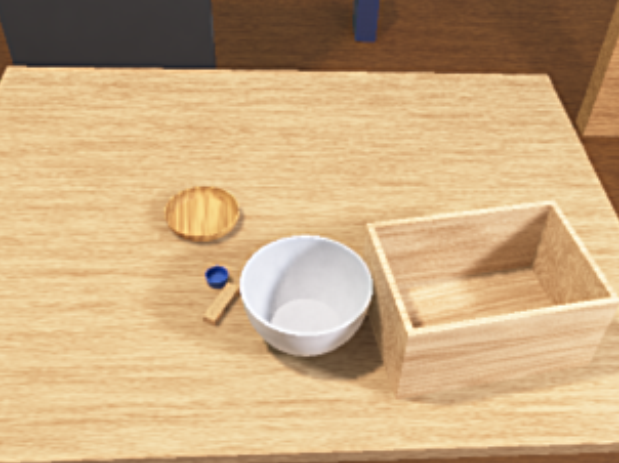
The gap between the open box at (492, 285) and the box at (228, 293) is 19.1 cm.
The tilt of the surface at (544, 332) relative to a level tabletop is 90°.
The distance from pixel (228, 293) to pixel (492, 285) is 42.8 cm.
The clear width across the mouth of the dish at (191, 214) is 12.4 cm.
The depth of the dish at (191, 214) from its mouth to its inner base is 2.2 cm.
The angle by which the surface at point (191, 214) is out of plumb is 89°.
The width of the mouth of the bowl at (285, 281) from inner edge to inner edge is 18.2 cm.
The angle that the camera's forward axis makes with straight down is 45°.
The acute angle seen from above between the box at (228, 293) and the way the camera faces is 24°.
